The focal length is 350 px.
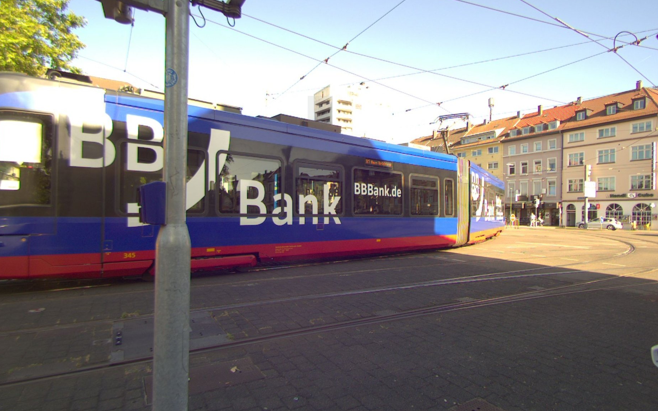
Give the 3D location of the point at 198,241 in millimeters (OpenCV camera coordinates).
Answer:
(-2494, 663, 6682)

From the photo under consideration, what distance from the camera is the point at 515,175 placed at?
6130 centimetres

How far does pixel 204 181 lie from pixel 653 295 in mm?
8104

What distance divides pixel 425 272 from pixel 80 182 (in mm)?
6717

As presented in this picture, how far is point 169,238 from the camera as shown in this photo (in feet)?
21.0

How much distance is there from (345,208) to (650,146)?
182 ft

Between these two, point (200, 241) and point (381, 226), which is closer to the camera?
point (200, 241)

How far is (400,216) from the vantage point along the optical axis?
411 inches

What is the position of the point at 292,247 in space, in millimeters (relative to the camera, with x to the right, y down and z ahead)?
(-839, 917, 8039)

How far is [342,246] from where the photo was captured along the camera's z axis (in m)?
9.04

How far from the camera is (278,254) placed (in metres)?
7.93

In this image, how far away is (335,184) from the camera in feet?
29.1

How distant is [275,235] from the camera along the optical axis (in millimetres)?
7784

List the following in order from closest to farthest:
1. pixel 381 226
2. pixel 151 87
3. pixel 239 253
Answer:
pixel 151 87 < pixel 239 253 < pixel 381 226

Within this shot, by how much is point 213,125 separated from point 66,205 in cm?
278

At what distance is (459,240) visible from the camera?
42.1ft

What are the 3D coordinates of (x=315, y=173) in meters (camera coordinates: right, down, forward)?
(-0.45, -1.02, 11.56)

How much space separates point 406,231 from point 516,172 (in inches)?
2333

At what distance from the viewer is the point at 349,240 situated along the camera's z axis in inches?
361

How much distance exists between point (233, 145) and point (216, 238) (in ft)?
6.02

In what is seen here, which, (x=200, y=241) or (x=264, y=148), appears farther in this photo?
(x=264, y=148)

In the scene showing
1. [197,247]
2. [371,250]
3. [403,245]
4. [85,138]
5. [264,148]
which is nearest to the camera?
[85,138]

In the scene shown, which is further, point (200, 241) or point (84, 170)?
point (200, 241)
